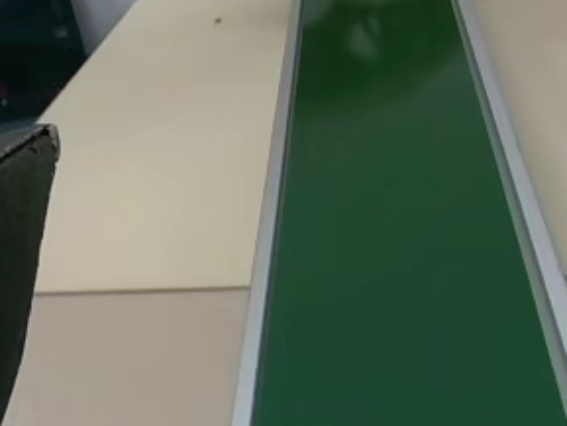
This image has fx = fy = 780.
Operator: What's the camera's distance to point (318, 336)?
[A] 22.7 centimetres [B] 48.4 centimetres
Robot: A
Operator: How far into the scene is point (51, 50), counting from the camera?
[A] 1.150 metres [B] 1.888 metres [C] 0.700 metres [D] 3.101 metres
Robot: C
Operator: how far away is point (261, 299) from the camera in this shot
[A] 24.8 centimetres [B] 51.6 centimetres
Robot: A
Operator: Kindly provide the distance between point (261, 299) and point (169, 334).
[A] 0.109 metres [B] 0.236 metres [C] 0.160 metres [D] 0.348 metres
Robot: A
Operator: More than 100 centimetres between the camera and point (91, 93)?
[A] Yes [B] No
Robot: B
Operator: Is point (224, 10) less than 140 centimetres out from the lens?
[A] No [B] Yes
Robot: B
